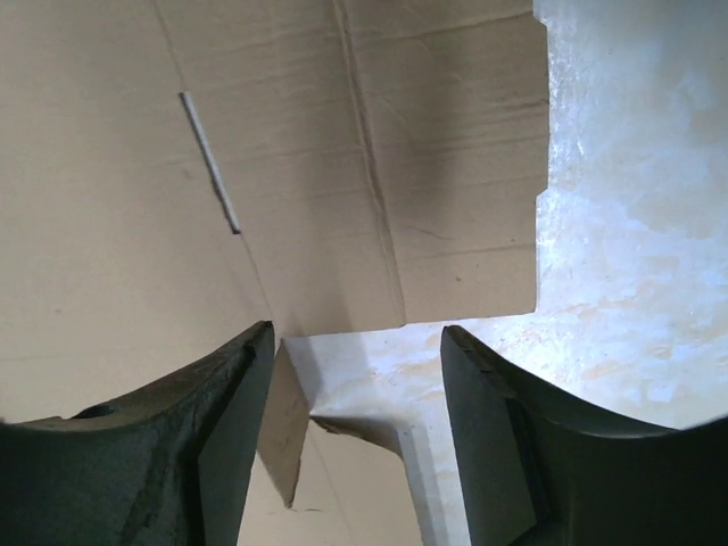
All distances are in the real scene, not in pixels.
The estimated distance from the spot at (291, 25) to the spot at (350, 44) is two centimetres.
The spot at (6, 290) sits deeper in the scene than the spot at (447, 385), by nine centimetres.
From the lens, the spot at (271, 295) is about twenty-one centimetres away.
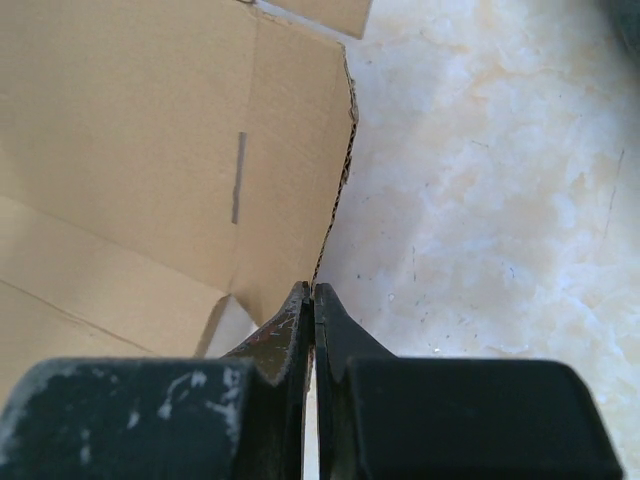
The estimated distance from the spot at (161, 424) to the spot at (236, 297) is twenty-seven centimetres.
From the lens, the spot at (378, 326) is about twenty-seven centimetres away.
